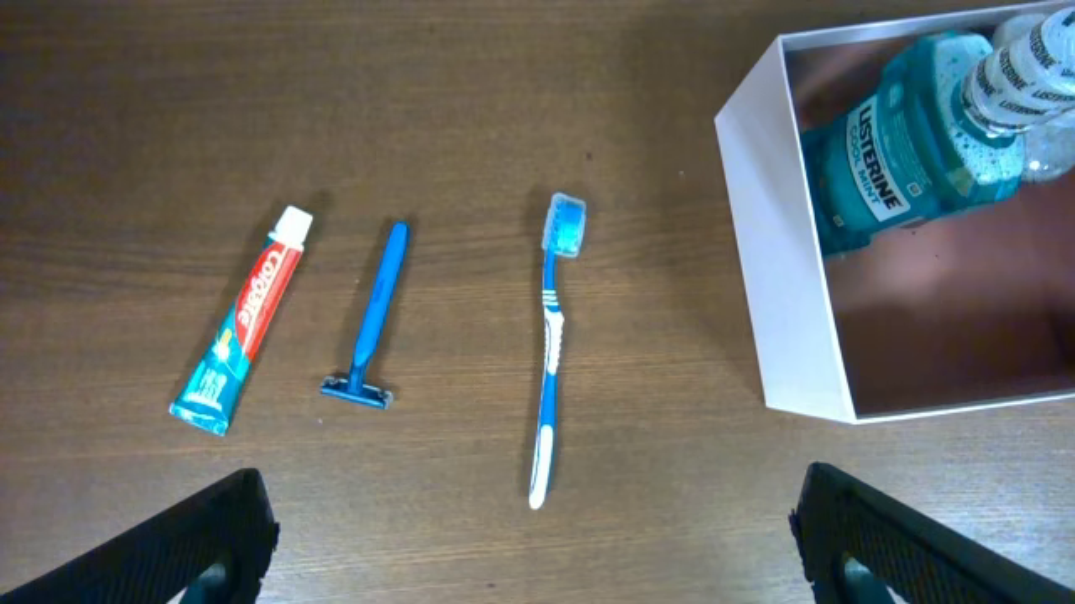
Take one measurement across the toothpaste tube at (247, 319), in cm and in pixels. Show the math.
True span ≈ 14.1 cm
Edges: (195, 425), (301, 212)
Apparent span = sqrt((301 - 195)^2 + (425 - 212)^2) = 238 px
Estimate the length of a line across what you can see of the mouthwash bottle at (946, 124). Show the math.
True span ≈ 7.4 cm
Edges: (918, 41), (974, 206)
Apparent span = sqrt((974 - 918)^2 + (206 - 41)^2) = 174 px
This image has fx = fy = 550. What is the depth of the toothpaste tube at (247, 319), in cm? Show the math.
Distance from the camera = focal length * true span / apparent span = 550 * 14.1 / 238 = 32.6 cm
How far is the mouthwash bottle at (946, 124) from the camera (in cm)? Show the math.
Distance from the camera = focal length * true span / apparent span = 550 * 7.4 / 174 = 23.4 cm
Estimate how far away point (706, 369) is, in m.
0.339
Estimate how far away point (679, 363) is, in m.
0.339
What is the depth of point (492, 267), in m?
0.345
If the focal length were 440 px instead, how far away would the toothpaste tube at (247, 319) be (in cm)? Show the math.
Distance from the camera = focal length * true span / apparent span = 440 * 14.1 / 238 = 26.1 cm
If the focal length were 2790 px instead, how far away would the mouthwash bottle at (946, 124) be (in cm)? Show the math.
Distance from the camera = focal length * true span / apparent span = 2790 * 7.4 / 174 = 118.7 cm
